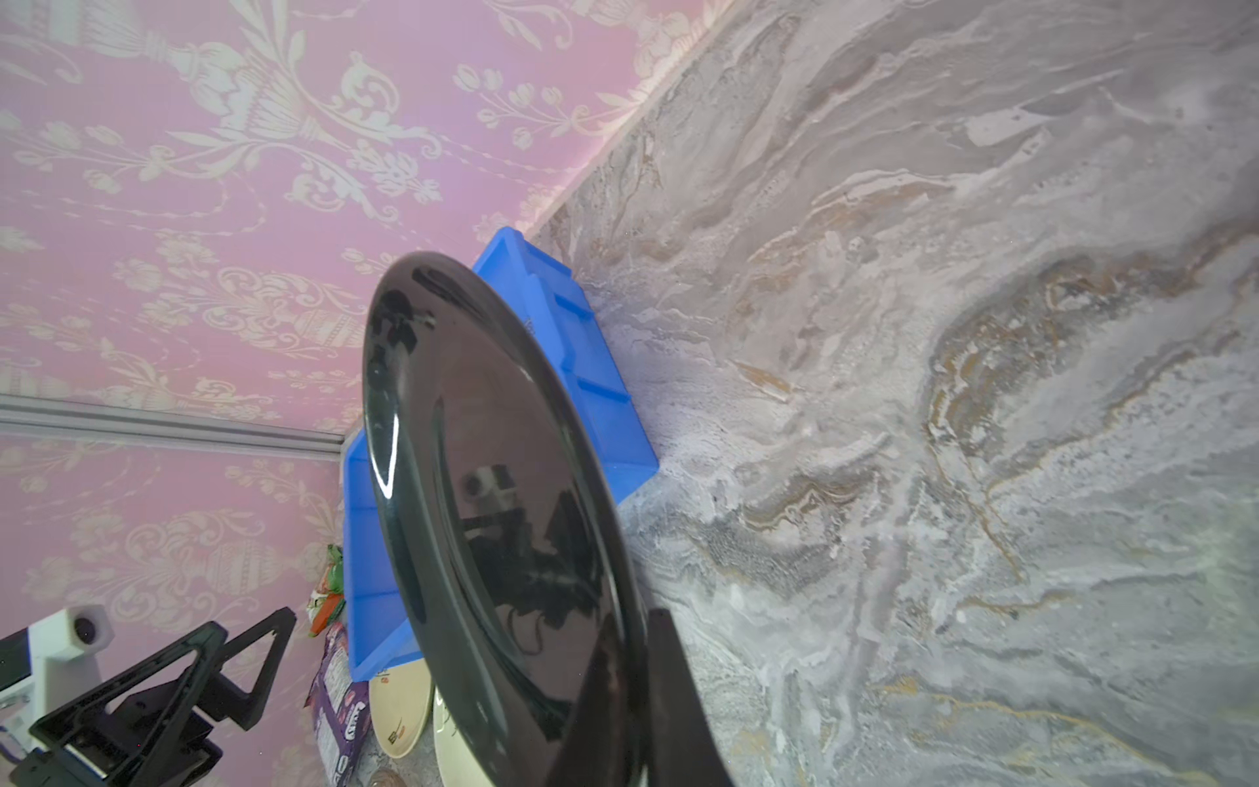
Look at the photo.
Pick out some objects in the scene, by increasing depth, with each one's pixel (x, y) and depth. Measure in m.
1. blue plastic bin: [541, 291]; 0.340 m
2. blue plastic bin: [380, 635]; 0.449 m
3. beige plate: [400, 697]; 0.529 m
4. purple snack bag: [341, 722]; 0.564 m

